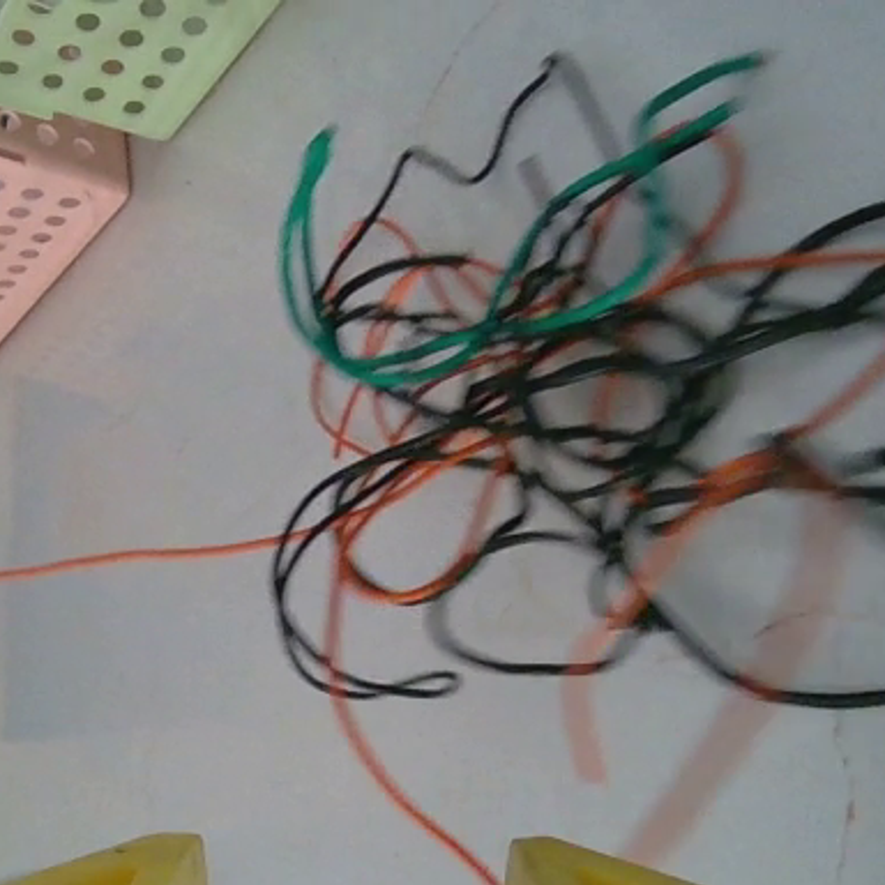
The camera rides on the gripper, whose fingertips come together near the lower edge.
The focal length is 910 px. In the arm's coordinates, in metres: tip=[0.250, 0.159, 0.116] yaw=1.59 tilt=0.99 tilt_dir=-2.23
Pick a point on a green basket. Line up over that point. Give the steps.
Green basket: pixel (130, 67)
Spot straight below the gripper: (803, 773)
Offset right in the image ≈ -0.200 m
Offset up in the image ≈ 0.217 m
Image right, in the arm's axes = (cos(yaw), sin(yaw)) = (cos(1.59), sin(1.59)) = (-0.019, 1.000)
Image up, in the arm's axes = (-sin(yaw), cos(yaw)) = (-1.000, -0.019)
Move = offset right * image right + offset up * image up = -0.200 * (-0.019, 1.000) + 0.217 * (-1.000, -0.019) = (-0.213, -0.204) m
Goal = tip + move = (0.250, 0.159) + (-0.213, -0.204) = (0.037, -0.045) m
Distance to move = sqrt((-0.213)^2 + (-0.204)^2) = 0.295 m
Lined up already (within 0.02 m)? 0.295 >= 0.02, so no
